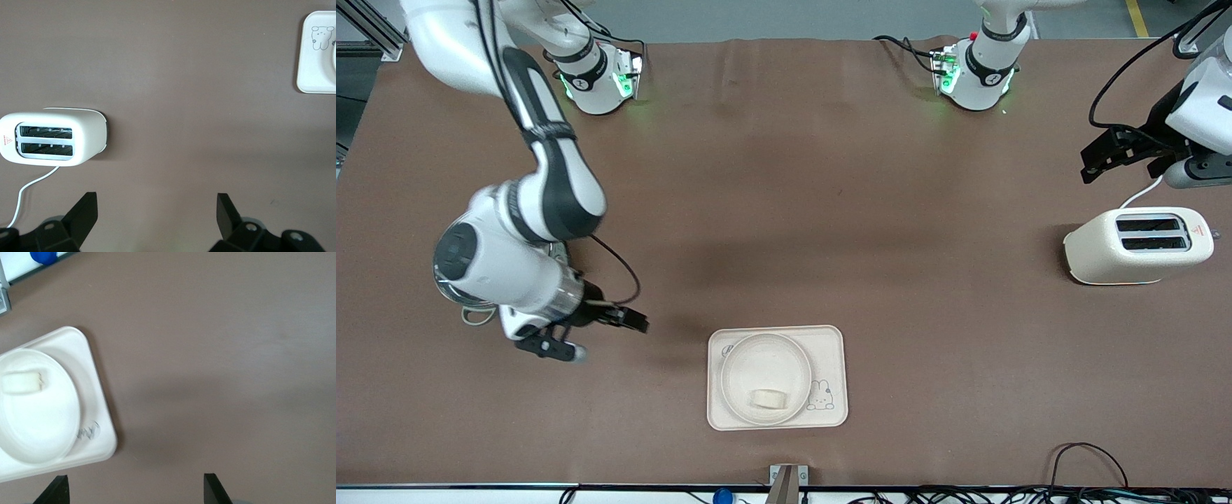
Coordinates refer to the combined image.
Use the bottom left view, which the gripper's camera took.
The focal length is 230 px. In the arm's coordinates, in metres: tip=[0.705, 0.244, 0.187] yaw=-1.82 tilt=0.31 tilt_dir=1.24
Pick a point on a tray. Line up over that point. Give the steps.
Tray: at (96, 377)
Where the gripper would land: (181, 423)
Offset right in the image ≈ -0.133 m
Offset up in the image ≈ 0.070 m
Image right, in the arm's axes = (cos(yaw), sin(yaw)) = (cos(-1.82), sin(-1.82)) = (-0.247, -0.969)
Image up, in the arm's axes = (-sin(yaw), cos(yaw)) = (0.969, -0.247)
Move = offset right × image right + offset up × image up = -0.133 × (-0.247, -0.969) + 0.070 × (0.969, -0.247) = (0.101, 0.112) m
Target = tip + move = (0.705, 0.244) + (0.101, 0.112) = (0.806, 0.356) m
Distance to move = √(0.101² + 0.112²) = 0.151 m
Lined up before the move (within 0.02 m)? 0.151 ≥ 0.02, so no
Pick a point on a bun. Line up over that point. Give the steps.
Bun: at (21, 382)
Where the gripper would land: (181, 423)
Offset right in the image ≈ -0.261 m
Offset up in the image ≈ 0.063 m
Image right, in the arm's axes = (cos(yaw), sin(yaw)) = (cos(-1.82), sin(-1.82)) = (-0.247, -0.969)
Image up, in the arm's axes = (-sin(yaw), cos(yaw)) = (0.969, -0.247)
Move = offset right × image right + offset up × image up = -0.261 × (-0.247, -0.969) + 0.063 × (0.969, -0.247) = (0.126, 0.237) m
Target = tip + move = (0.705, 0.244) + (0.126, 0.237) = (0.831, 0.481) m
Distance to move = √(0.126² + 0.237²) = 0.268 m
Lined up before the move (within 0.02 m)? 0.268 ≥ 0.02, so no
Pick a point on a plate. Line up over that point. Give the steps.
Plate: at (32, 424)
Where the gripper would land: (181, 423)
Offset right in the image ≈ -0.272 m
Offset up in the image ≈ -0.014 m
Image right, in the arm's axes = (cos(yaw), sin(yaw)) = (cos(-1.82), sin(-1.82)) = (-0.247, -0.969)
Image up, in the arm's axes = (-sin(yaw), cos(yaw)) = (0.969, -0.247)
Move = offset right × image right + offset up × image up = -0.272 × (-0.247, -0.969) + (-0.014) × (0.969, -0.247) = (0.054, 0.267) m
Target = tip + move = (0.705, 0.244) + (0.054, 0.267) = (0.759, 0.511) m
Distance to move = √(0.054² + 0.267²) = 0.272 m
Lined up before the move (within 0.02 m)? 0.272 ≥ 0.02, so no
